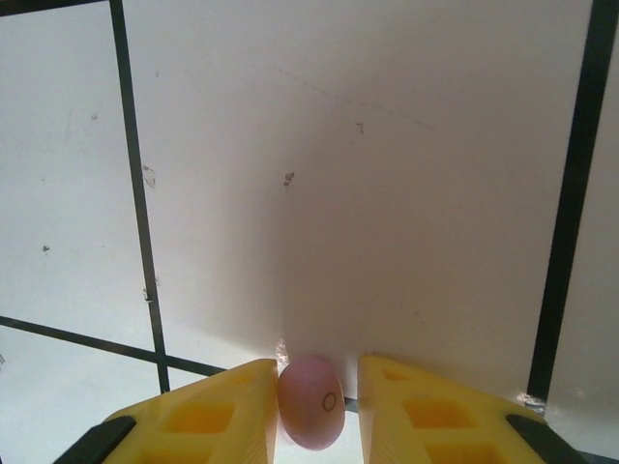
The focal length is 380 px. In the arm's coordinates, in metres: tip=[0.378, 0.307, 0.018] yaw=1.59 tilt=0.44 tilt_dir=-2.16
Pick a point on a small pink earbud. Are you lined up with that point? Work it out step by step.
Small pink earbud: pixel (311, 404)
Going straight down, the gripper lands at: (317, 376)
Error right in the picture ≈ 0.001 m
Error up in the picture ≈ -0.003 m
Picture right, in the arm's axes = (cos(yaw), sin(yaw)) = (cos(1.59), sin(1.59)) = (-0.019, 1.000)
Picture up, in the arm's axes = (-sin(yaw), cos(yaw)) = (-1.000, -0.019)
Move = error right · picture right + error up · picture up = 0.001 · (-0.019, 1.000) + (-0.003) · (-1.000, -0.019) = (0.003, 0.001) m
Goal = tip + move = (0.378, 0.307) + (0.003, 0.001) = (0.381, 0.308) m
Length of the move = √(0.003² + 0.001²) = 0.003 m
Lined up (within 0.02 m)? 0.003 < 0.02, so yes
